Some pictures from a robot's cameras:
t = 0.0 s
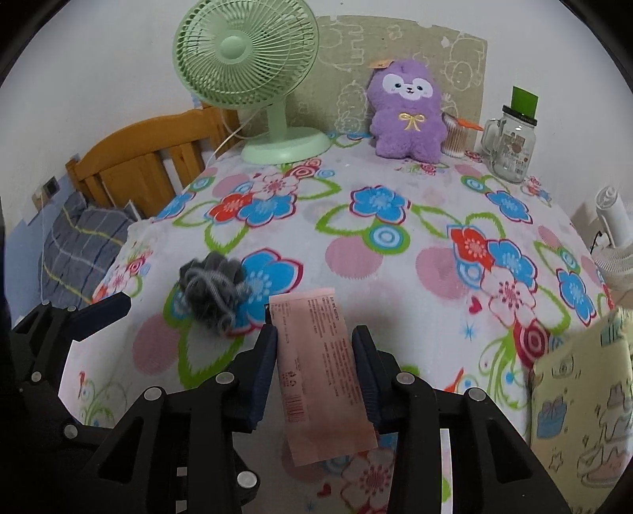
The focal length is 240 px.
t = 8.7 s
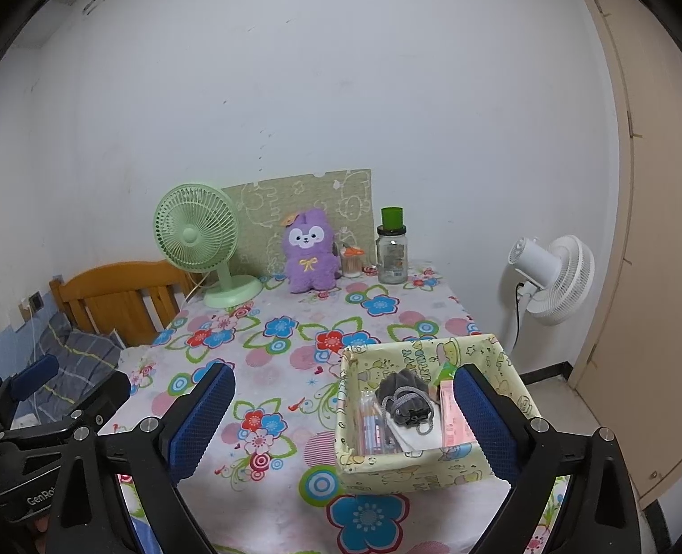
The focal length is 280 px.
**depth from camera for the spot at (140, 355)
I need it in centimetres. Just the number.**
60.4

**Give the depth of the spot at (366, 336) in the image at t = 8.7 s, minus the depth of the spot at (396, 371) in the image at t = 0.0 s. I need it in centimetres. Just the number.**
41.6

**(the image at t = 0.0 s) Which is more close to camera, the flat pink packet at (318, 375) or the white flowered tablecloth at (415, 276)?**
flat pink packet

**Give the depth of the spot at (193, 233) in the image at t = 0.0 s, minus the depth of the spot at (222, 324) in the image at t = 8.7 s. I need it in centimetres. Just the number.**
-31.2

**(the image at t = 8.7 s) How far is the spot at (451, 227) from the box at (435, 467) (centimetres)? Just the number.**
71.0

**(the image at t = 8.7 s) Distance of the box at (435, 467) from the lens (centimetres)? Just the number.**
18.6

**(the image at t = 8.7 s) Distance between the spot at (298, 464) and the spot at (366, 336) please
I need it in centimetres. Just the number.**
27.2

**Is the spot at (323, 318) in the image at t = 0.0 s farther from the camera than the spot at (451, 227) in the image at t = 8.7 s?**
no

